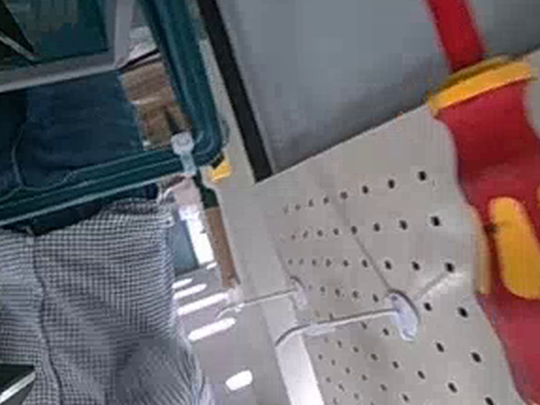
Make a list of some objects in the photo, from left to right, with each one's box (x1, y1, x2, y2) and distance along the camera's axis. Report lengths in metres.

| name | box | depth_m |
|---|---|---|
| metal pegboard hook | [216, 277, 309, 320] | 0.474 |
| metal pegboard hook | [275, 273, 450, 347] | 0.296 |

